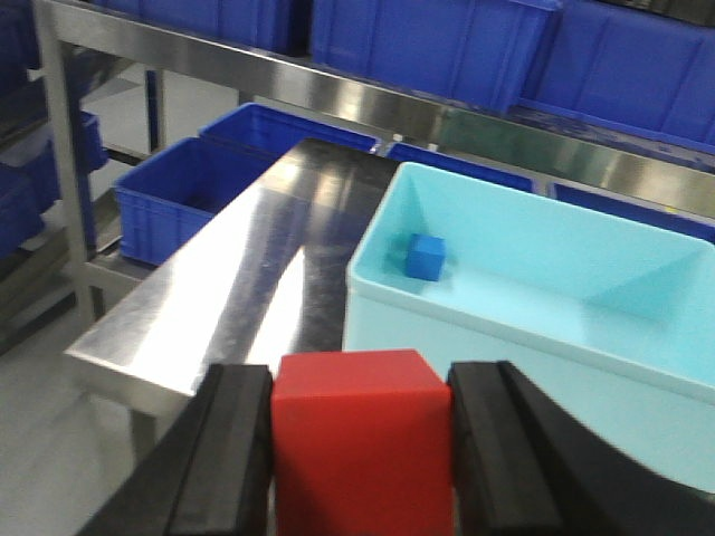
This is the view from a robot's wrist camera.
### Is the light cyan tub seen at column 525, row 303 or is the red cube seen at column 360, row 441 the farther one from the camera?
That's the light cyan tub.

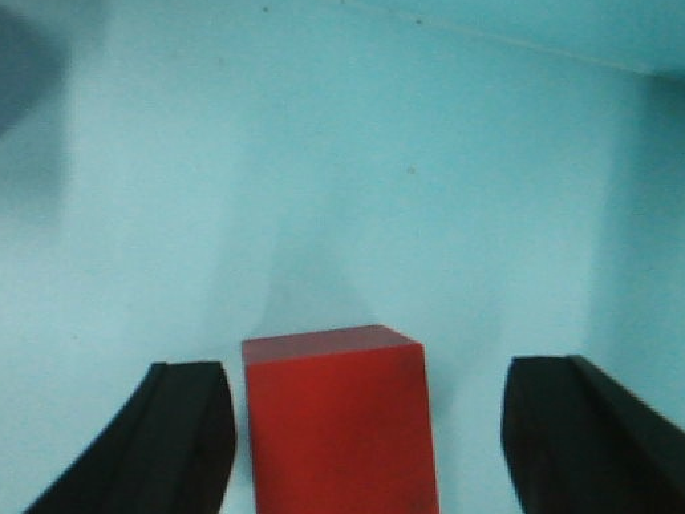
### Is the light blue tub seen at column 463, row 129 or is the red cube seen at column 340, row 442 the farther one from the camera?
That's the light blue tub.

